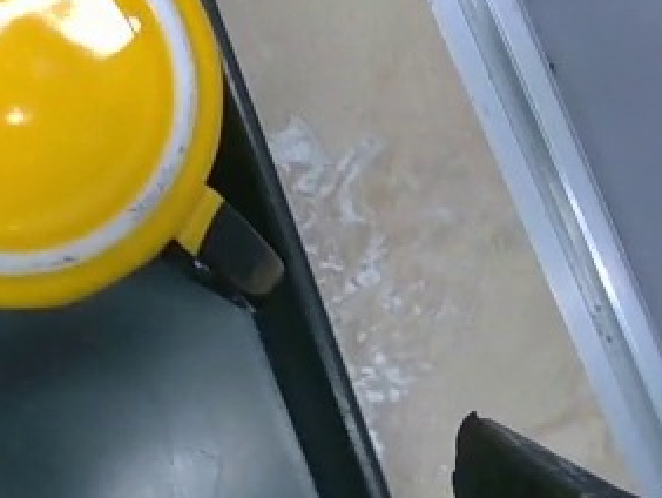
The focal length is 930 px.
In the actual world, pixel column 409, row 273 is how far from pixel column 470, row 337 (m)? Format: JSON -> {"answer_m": 0.029}
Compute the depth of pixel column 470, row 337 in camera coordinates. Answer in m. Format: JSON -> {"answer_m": 0.295}
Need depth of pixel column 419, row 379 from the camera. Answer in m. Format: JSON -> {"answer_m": 0.290}
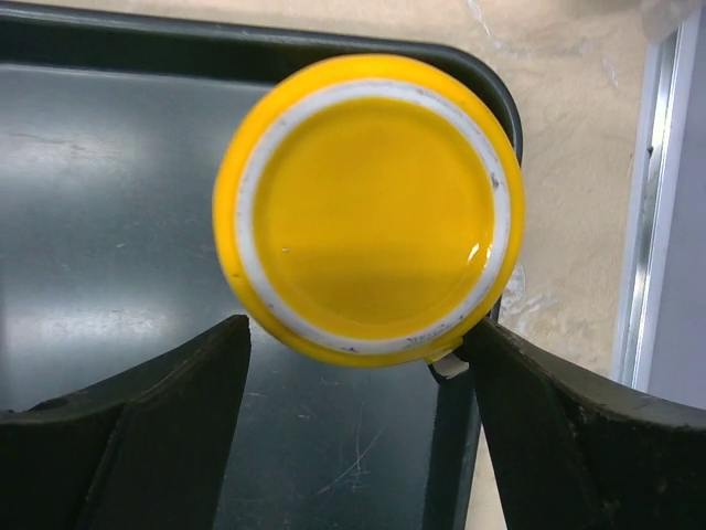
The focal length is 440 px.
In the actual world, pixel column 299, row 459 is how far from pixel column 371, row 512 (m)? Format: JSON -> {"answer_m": 0.051}
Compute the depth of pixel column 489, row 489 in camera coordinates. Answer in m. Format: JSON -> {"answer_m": 0.234}
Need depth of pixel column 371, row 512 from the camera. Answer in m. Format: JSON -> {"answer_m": 0.231}
